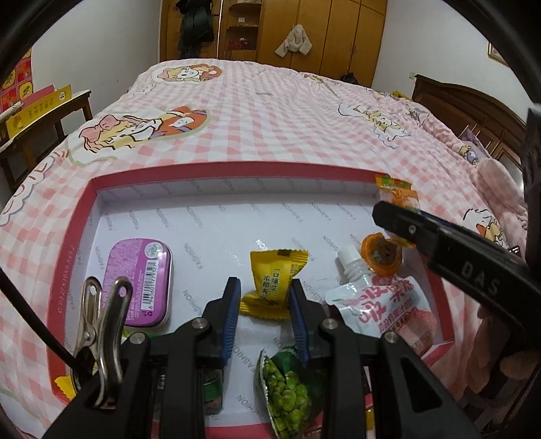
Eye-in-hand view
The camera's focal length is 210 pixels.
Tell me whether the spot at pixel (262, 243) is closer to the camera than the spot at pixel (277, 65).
yes
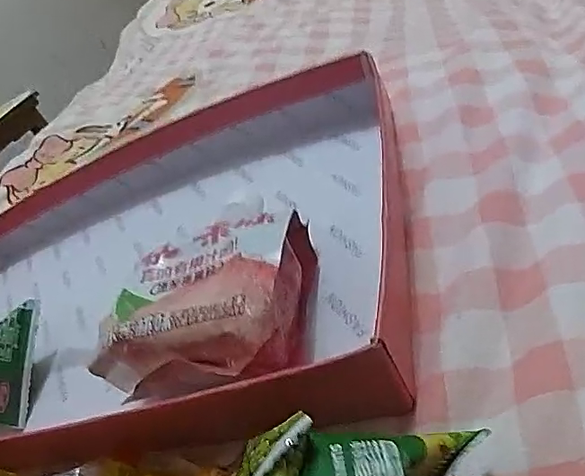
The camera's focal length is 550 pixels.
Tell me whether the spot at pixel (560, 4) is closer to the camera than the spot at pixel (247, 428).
no
